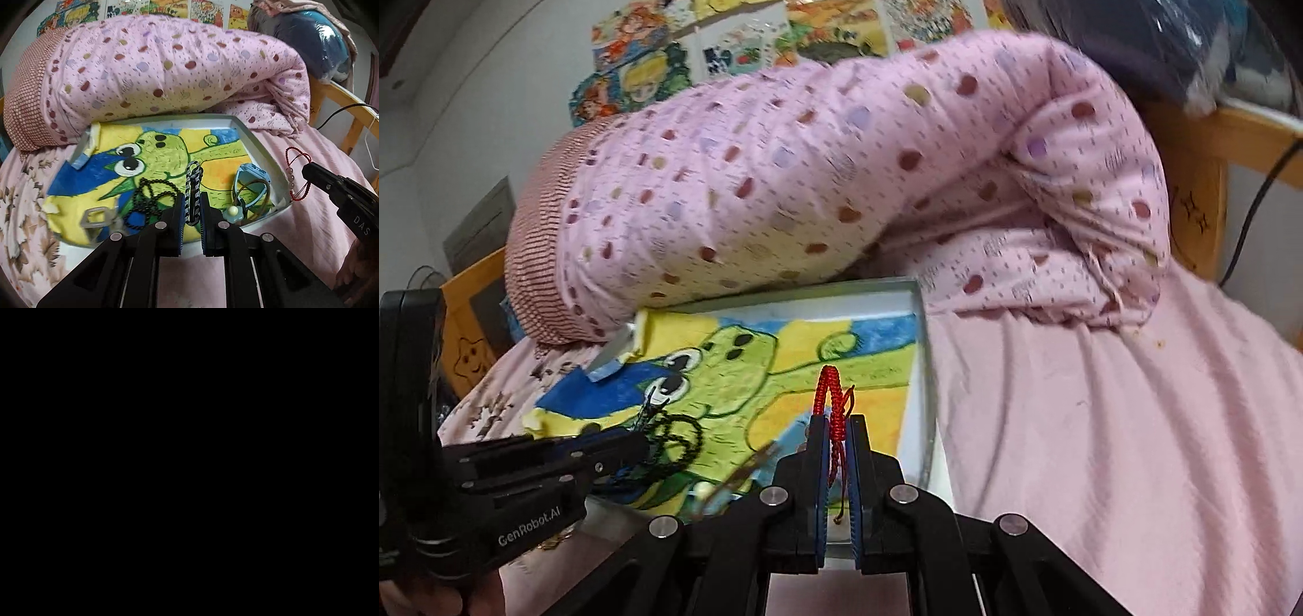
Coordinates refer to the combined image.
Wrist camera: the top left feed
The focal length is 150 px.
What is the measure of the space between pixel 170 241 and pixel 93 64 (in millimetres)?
297

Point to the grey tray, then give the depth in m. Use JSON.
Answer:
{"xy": [261, 147], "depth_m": 0.259}

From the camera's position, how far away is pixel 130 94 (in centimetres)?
21.7

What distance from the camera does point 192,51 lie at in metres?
0.205

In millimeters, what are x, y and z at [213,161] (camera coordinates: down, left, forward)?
(4, -42, 260)

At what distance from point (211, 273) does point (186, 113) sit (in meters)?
0.300

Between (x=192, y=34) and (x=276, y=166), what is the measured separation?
30.4 cm

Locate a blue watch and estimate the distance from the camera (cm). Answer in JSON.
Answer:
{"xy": [253, 172], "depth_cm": 19.5}

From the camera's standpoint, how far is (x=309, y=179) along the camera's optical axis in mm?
119

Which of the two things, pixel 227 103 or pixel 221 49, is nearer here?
pixel 221 49

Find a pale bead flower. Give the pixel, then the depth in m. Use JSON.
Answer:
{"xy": [233, 211], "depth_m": 0.151}

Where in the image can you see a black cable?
(336, 112)

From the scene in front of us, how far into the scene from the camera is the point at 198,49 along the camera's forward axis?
205 millimetres

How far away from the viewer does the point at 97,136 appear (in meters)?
0.250

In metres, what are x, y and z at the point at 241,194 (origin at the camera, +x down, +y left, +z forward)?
(0.054, -0.079, 0.209)

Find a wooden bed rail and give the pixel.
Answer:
(344,99)

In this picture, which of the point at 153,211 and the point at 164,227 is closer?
the point at 164,227

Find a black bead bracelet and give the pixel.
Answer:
(151, 196)

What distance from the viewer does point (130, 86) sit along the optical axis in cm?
20.6

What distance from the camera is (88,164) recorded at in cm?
22.3

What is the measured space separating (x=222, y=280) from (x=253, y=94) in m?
0.413

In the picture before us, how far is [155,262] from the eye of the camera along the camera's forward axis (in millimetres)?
48

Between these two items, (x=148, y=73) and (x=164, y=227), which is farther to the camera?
(x=148, y=73)
